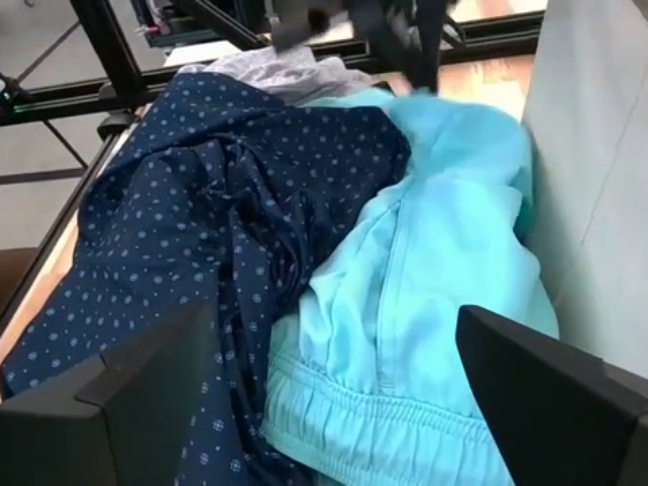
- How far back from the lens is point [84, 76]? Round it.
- 2.53 metres
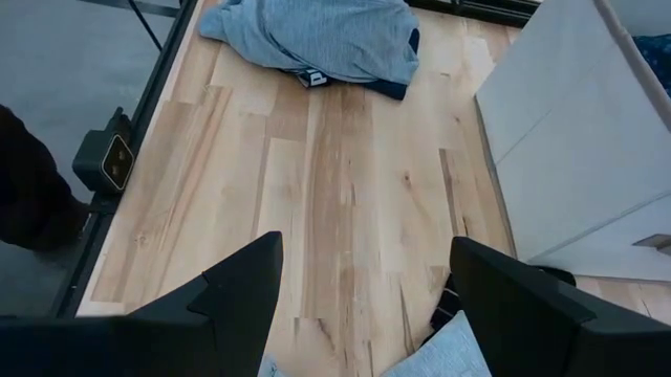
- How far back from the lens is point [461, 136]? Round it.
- 0.48 metres
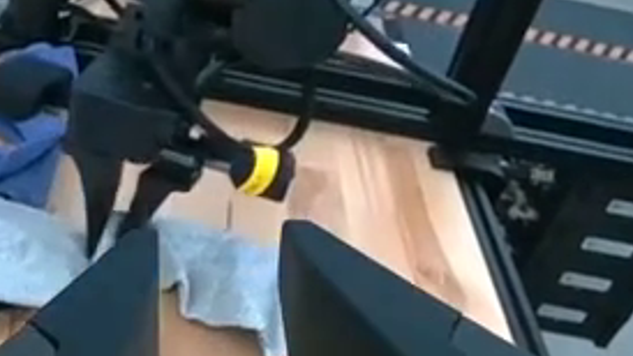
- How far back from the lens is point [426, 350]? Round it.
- 0.07 metres
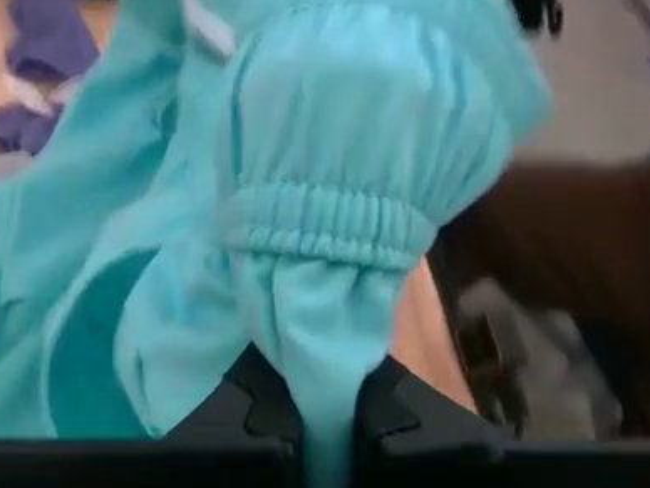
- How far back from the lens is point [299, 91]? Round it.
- 0.08 metres
